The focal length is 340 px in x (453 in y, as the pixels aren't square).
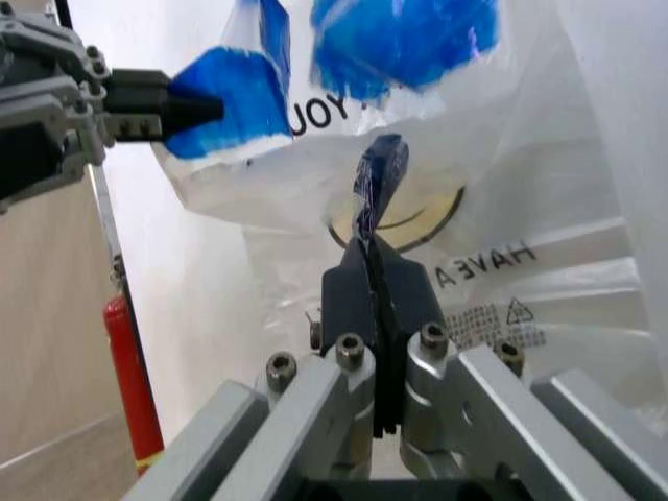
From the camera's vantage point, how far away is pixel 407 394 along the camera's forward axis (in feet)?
0.306

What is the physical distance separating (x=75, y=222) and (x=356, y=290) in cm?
215.8

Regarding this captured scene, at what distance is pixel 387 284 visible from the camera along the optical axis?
113mm

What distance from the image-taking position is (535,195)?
0.261 metres

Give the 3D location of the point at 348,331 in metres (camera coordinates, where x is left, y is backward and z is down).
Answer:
(-0.005, -0.098, 0.017)

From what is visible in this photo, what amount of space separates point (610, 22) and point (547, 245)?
117 millimetres

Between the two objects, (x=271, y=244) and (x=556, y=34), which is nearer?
(x=556, y=34)

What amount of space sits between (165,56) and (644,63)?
629 mm

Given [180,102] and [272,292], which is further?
[272,292]

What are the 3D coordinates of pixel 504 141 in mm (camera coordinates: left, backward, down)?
(-139, -270, -65)

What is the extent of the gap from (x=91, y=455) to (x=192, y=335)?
111.0cm

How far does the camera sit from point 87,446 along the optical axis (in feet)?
4.900

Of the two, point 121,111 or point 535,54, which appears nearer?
point 121,111

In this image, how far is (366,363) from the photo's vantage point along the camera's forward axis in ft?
0.291

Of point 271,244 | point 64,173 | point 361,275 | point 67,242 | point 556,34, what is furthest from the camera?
point 67,242

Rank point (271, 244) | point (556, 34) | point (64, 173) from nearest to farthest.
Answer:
1. point (64, 173)
2. point (556, 34)
3. point (271, 244)

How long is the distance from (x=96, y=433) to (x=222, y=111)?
6.182 ft

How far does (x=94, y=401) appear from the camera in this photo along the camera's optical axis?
1781 mm

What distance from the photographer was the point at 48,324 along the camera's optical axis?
1.697 meters

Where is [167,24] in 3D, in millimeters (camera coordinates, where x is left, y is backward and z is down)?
(271, -563, -282)

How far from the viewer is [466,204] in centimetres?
29.7

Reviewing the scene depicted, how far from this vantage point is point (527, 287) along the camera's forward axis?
0.900 feet

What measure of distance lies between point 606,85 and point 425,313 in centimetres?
22.2
